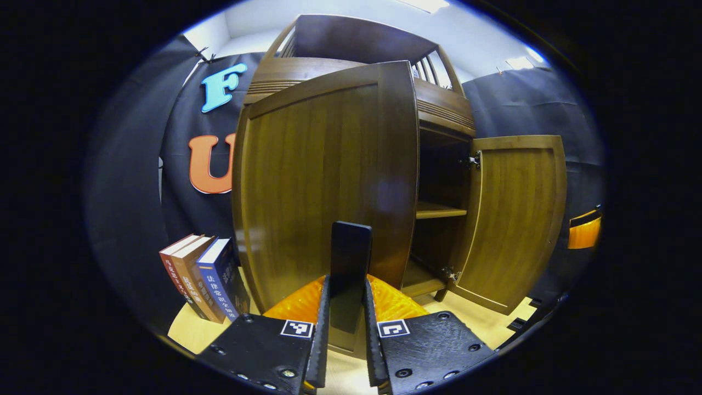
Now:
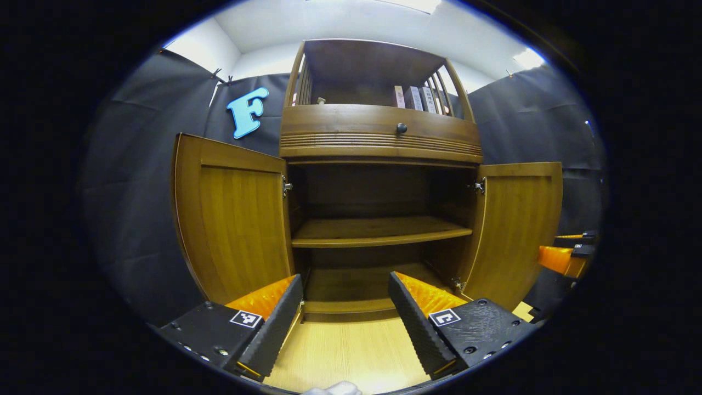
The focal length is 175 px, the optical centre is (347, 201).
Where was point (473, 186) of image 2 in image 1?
[466, 161]
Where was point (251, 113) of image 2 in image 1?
[224, 87]
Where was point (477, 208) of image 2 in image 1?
[472, 184]
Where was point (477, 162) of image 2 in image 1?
[471, 135]
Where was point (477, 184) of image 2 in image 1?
[471, 158]
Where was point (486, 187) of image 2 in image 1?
[481, 161]
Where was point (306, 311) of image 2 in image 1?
hidden
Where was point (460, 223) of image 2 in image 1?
[452, 204]
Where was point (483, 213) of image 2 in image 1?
[480, 189]
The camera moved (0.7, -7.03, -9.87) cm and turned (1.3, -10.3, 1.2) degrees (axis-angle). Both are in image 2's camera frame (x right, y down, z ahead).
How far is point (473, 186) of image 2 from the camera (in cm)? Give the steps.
In image 1: (466, 161)
Lens distortion: too large to triangulate
Estimated depth ≈ 42.3 cm
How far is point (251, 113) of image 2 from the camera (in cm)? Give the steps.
In image 1: (224, 87)
Lens distortion: too large to triangulate
Estimated depth ≈ 72.1 cm
